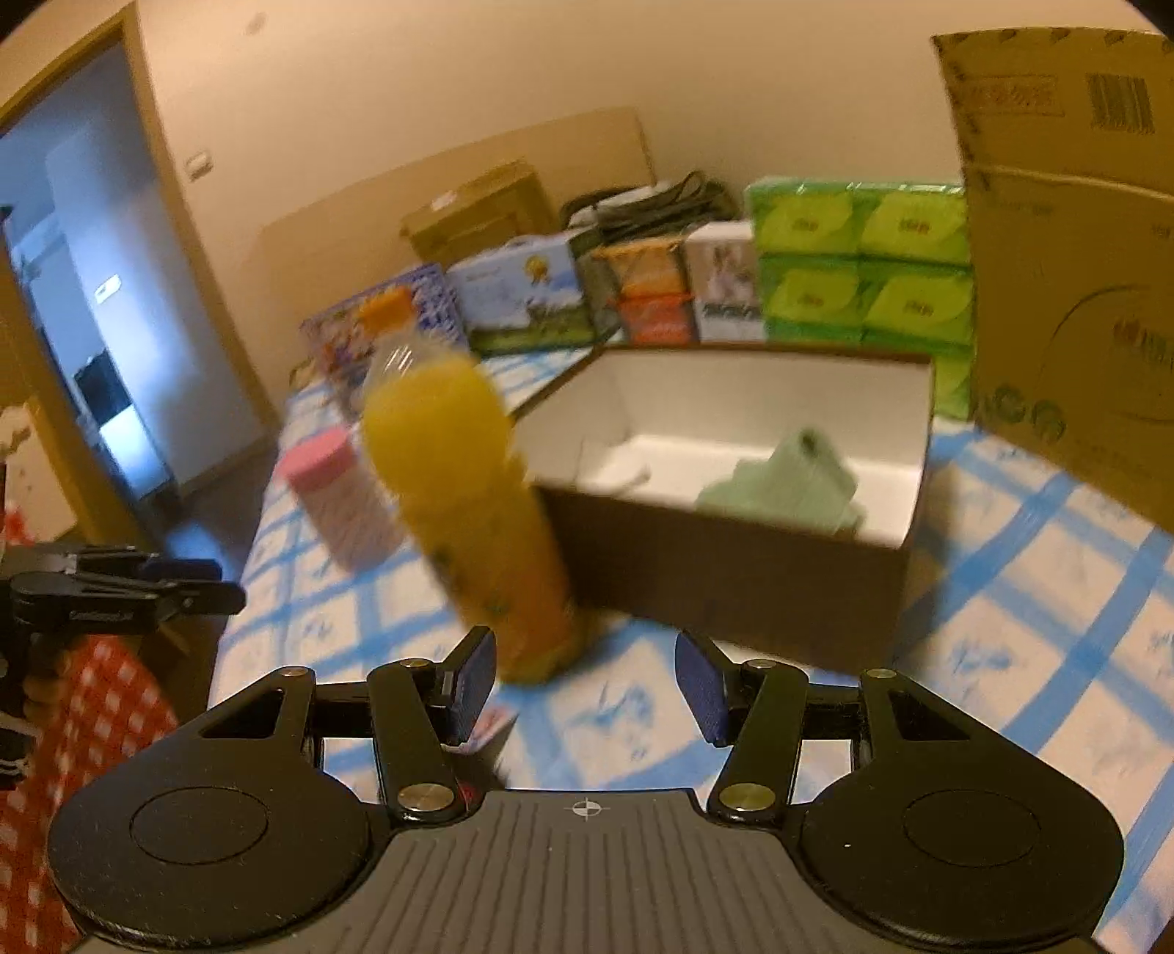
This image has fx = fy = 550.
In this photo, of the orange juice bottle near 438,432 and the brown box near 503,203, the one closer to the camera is the orange juice bottle.
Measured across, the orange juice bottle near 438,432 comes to 7 cm.
